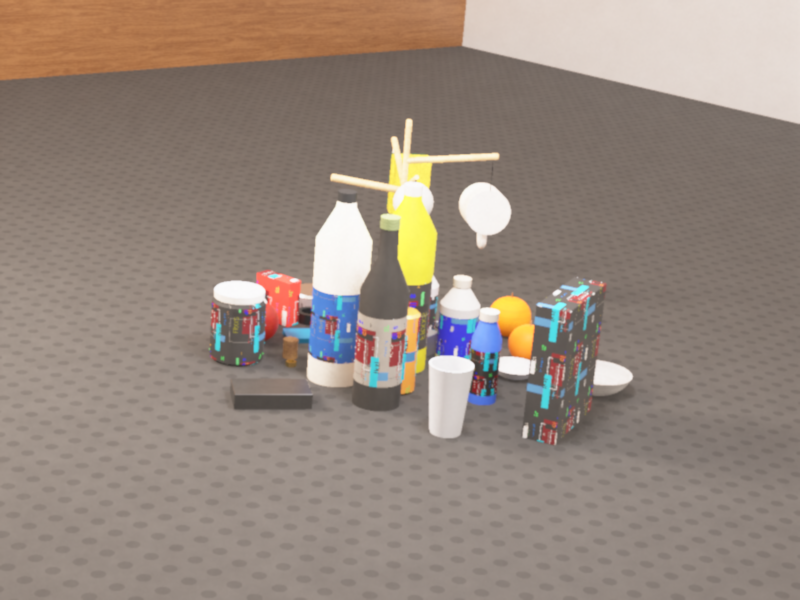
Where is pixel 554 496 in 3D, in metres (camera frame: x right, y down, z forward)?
(0.214, 0.272, 2.133)

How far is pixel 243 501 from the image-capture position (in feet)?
6.694

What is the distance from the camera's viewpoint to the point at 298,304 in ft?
8.912

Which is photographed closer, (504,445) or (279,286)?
(504,445)

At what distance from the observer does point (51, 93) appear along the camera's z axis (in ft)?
14.673

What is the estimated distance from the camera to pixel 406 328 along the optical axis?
236.6 centimetres

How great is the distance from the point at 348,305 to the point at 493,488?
0.429 m

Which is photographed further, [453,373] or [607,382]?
[607,382]

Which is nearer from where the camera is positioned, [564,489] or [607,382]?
[564,489]

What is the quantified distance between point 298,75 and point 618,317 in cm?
241.4

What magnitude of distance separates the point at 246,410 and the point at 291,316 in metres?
0.401

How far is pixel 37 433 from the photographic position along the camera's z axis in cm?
219.4

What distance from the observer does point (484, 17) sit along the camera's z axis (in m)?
5.868

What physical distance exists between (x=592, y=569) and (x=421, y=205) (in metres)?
0.760

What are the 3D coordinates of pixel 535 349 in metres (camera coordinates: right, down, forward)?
(0.200, 0.073, 2.276)

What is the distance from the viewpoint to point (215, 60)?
5.146 m

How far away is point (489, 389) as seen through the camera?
7.967 ft

